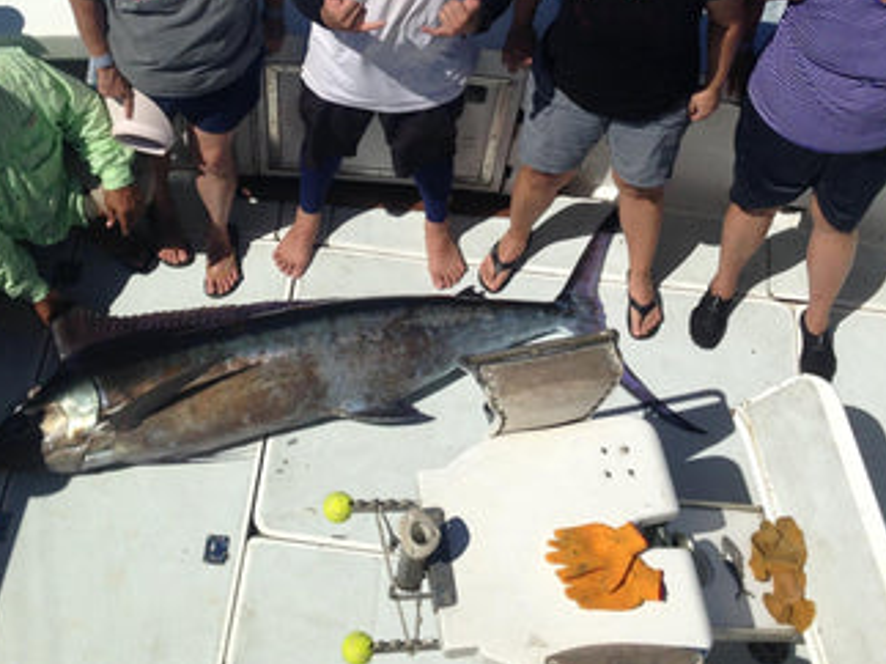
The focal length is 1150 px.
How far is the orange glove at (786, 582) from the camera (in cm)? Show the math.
Endpoints: (782, 516), (799, 634)
Physical size ≈ 23.9 cm
Apparent size = sqrt((799 - 782)^2 + (634 - 516)^2) = 119 px
Depth = focal length * physical size / apparent size = 1150 * 23.9 / 119 = 231.0 cm
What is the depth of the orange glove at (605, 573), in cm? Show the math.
Endpoints: (555, 573), (662, 574)
Physical size ≈ 18.9 cm
Apparent size = sqrt((662 - 555)^2 + (574 - 573)^2) = 107 px
Depth = focal length * physical size / apparent size = 1150 * 18.9 / 107 = 203.1 cm
